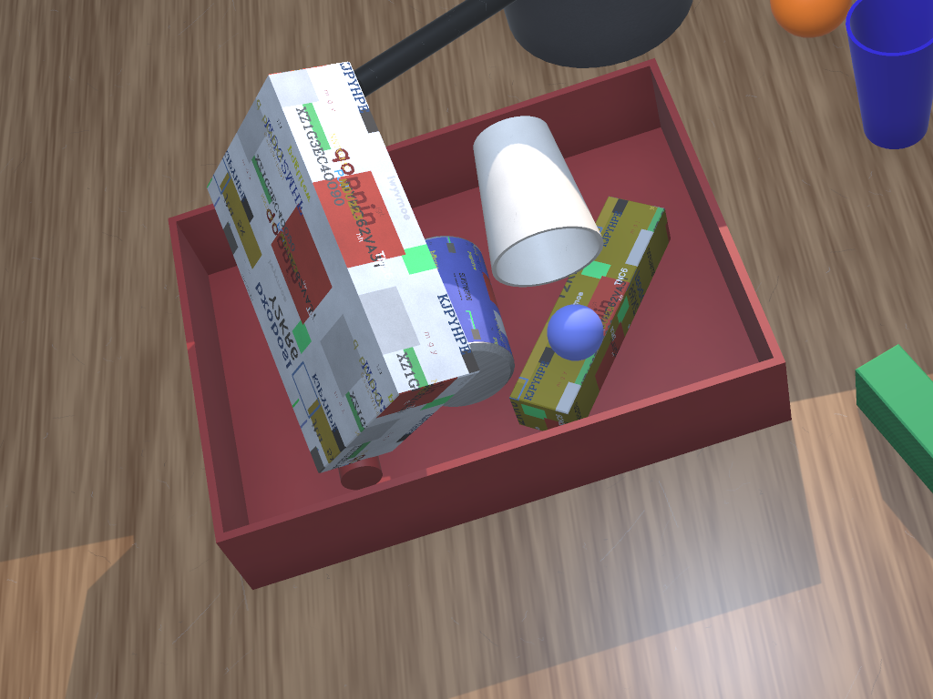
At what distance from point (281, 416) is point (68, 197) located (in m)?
0.334

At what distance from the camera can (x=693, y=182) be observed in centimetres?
118.1

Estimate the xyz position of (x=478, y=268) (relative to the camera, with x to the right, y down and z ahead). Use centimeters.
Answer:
(0.9, -6.0, 117.1)

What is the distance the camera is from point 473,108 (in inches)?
52.83

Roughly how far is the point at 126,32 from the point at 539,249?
540 mm

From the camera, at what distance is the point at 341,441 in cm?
105.7

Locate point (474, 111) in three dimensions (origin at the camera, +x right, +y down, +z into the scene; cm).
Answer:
(0.7, -20.1, 134.0)

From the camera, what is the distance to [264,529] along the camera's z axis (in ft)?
3.512

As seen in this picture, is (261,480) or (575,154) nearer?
(261,480)

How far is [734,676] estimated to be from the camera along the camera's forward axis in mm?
1017

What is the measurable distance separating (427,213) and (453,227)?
2.8 centimetres

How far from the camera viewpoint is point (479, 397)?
1.163 meters

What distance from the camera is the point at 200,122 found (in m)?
1.406

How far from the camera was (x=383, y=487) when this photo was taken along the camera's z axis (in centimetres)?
106.6

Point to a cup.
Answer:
[531, 206]

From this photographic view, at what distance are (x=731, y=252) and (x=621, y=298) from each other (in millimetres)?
88

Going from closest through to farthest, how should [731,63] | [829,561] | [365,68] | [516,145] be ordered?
[829,561] → [516,145] → [365,68] → [731,63]

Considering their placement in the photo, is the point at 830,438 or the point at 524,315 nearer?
the point at 830,438
